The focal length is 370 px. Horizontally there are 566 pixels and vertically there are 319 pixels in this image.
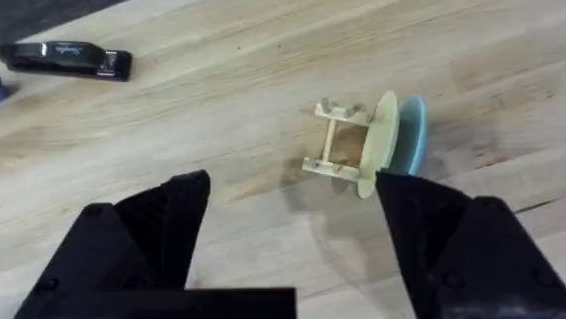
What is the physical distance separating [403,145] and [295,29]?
22.3 centimetres

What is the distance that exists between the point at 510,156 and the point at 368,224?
18.1 centimetres

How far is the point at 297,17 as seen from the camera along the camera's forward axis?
473mm

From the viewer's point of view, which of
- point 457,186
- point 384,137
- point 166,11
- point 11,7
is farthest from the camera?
point 11,7

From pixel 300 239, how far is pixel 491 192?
0.750ft

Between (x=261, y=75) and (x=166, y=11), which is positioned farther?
(x=166, y=11)

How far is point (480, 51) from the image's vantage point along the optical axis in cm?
43.2

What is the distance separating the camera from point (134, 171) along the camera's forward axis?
49.0 centimetres

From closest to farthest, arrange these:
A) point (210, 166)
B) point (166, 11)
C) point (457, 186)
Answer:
point (457, 186), point (210, 166), point (166, 11)

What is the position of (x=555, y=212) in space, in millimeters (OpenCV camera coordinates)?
(306, 59, 405)

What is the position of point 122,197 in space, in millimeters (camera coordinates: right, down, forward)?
(-214, 50, 491)

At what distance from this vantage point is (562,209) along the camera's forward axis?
40.4cm

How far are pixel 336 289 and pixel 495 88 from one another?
11.95 inches

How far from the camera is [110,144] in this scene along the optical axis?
0.500 m

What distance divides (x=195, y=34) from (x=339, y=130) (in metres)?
0.236

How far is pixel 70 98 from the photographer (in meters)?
0.516

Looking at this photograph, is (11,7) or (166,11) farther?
(11,7)

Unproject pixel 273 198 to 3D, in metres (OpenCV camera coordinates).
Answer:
(-0.012, 0.048, 0.457)

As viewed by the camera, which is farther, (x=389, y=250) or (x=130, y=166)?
(x=130, y=166)

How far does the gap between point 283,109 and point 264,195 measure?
112 millimetres

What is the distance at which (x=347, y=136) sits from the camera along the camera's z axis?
44.8 cm

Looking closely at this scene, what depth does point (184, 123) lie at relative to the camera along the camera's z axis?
485 mm

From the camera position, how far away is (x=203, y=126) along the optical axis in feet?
1.576
